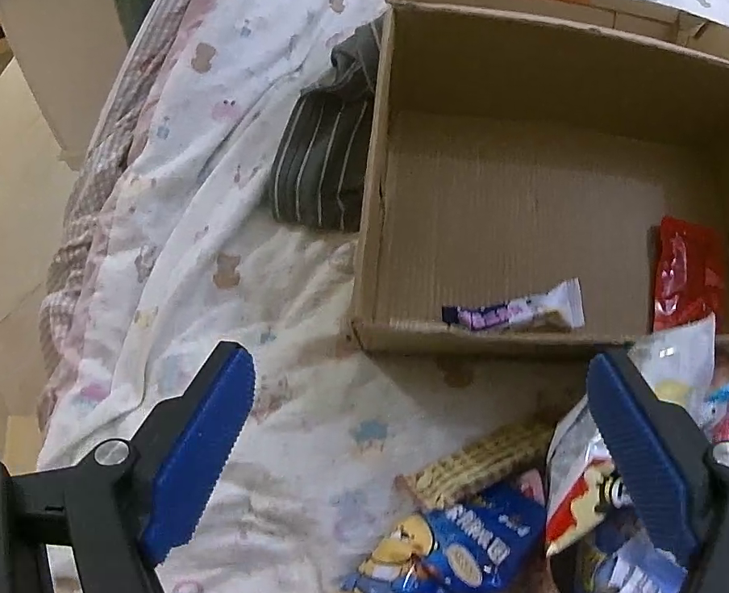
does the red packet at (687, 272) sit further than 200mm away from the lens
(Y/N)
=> Y
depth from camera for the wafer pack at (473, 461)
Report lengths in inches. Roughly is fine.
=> ~10in
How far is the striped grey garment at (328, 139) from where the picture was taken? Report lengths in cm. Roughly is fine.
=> ~33cm
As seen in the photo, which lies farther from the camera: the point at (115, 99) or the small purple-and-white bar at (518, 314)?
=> the point at (115, 99)
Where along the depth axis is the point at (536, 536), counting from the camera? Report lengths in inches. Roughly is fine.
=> ~8in
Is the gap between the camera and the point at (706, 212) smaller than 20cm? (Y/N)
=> N
